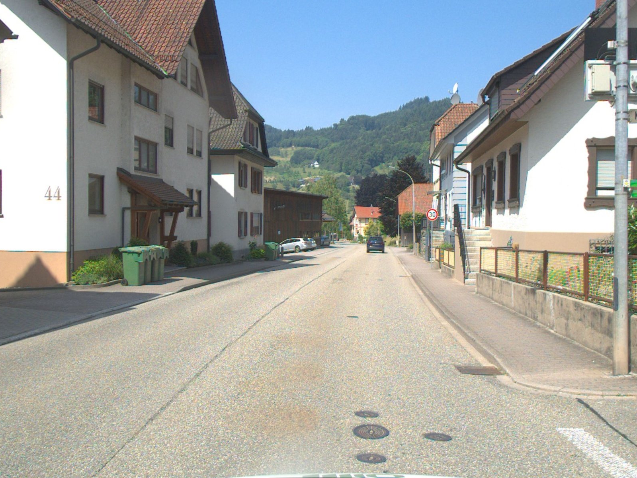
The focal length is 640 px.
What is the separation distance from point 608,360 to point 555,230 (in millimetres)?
9130

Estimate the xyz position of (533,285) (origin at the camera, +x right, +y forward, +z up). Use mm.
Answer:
(4061, 12166, -846)

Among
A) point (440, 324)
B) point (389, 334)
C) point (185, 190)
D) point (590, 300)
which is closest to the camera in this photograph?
point (590, 300)

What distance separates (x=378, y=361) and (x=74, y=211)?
13857mm

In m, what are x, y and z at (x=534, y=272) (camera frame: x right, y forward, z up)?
(4.06, 12.09, -0.60)

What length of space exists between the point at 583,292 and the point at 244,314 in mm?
6335

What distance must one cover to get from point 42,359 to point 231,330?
10.1 ft

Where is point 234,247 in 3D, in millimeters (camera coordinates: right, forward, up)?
(-5121, 39138, -463)

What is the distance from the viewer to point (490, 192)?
23.2 metres

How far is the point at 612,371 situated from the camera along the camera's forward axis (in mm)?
7421

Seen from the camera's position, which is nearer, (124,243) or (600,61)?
(600,61)

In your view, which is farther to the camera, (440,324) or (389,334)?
(440,324)

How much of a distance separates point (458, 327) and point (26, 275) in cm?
1356

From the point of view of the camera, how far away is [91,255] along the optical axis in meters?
20.4

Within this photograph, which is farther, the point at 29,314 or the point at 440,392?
the point at 29,314

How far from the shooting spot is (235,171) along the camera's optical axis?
3914 cm

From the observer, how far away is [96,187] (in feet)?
70.0

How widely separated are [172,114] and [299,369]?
72.3 ft

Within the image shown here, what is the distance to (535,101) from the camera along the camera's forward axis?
15.6 meters

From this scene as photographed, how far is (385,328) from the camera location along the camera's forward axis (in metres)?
11.3

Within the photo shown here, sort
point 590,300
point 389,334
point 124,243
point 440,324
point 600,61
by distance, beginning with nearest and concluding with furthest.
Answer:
point 600,61
point 590,300
point 389,334
point 440,324
point 124,243

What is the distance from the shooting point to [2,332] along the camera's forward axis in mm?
10206

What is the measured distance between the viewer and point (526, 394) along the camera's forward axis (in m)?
6.60
